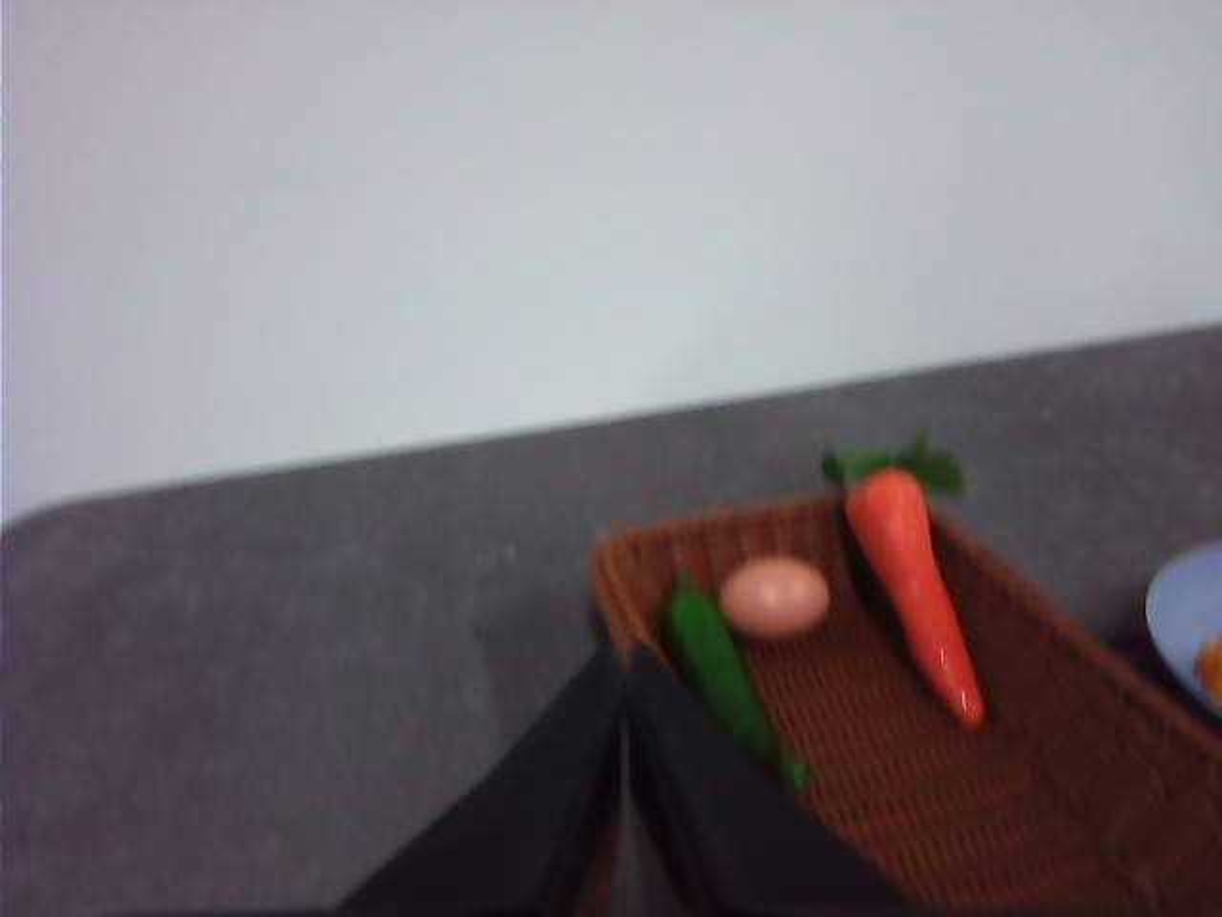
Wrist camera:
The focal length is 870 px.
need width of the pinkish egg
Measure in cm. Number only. 5.8
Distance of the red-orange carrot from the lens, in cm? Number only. 44.4
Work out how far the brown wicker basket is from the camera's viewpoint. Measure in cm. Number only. 38.2
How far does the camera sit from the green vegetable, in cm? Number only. 41.0
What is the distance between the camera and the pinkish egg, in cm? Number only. 45.6
